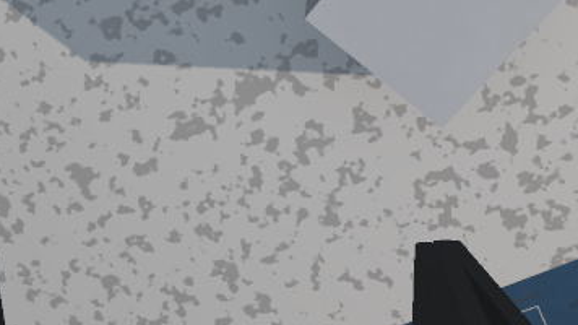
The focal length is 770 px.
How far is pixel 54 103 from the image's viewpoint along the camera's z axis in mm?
247

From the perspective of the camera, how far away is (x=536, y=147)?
0.808 feet

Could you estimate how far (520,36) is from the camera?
18.7cm

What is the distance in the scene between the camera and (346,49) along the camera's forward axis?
190 mm

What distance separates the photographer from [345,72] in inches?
9.42

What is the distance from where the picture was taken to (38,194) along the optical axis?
26.0cm

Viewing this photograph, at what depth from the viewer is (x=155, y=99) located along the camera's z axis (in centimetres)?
24.5

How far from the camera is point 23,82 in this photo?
24.5 centimetres
